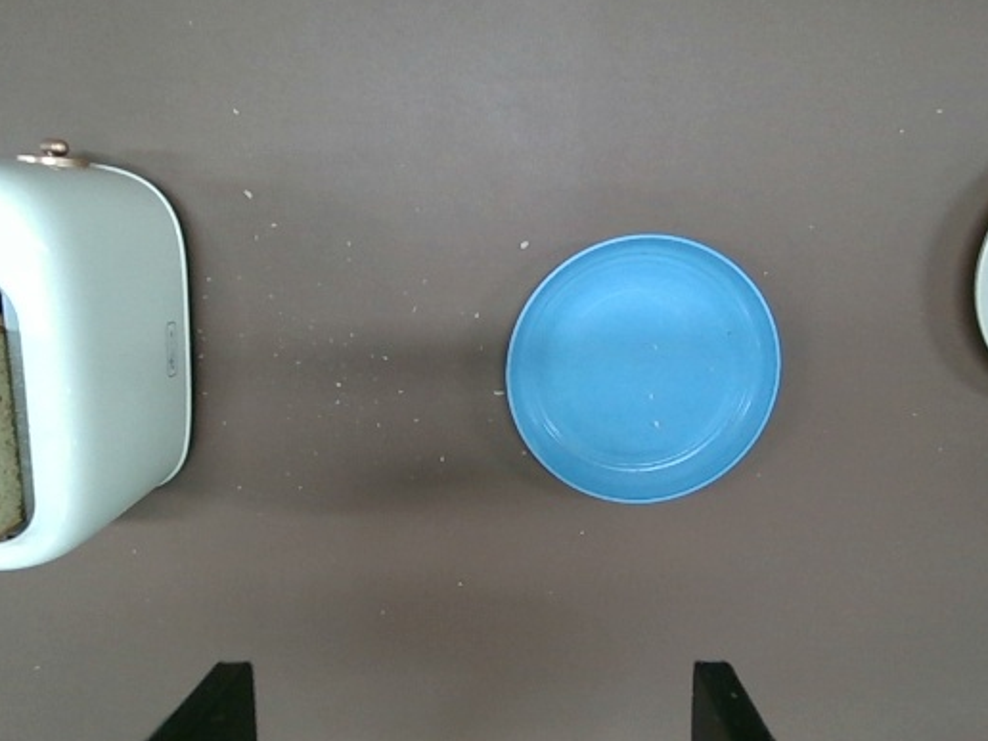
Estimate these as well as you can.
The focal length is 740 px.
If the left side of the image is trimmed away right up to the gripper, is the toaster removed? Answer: yes
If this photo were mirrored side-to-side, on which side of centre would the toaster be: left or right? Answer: right
